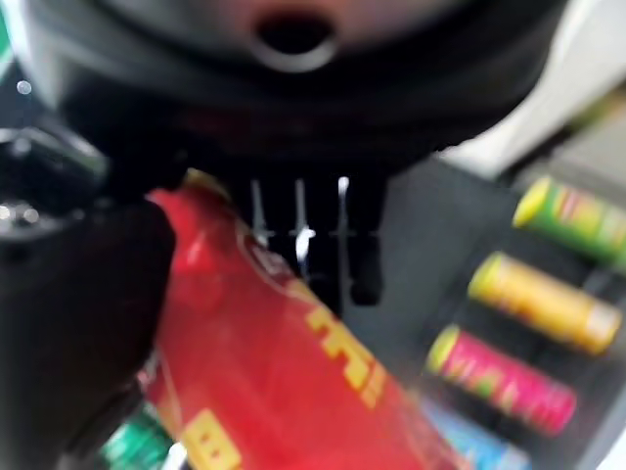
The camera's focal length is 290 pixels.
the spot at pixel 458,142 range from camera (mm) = 63
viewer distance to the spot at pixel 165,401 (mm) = 79
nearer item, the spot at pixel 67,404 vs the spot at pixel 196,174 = spot at pixel 67,404
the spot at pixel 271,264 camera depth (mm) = 93
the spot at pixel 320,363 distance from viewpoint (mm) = 82
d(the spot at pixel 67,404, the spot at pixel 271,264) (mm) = 58
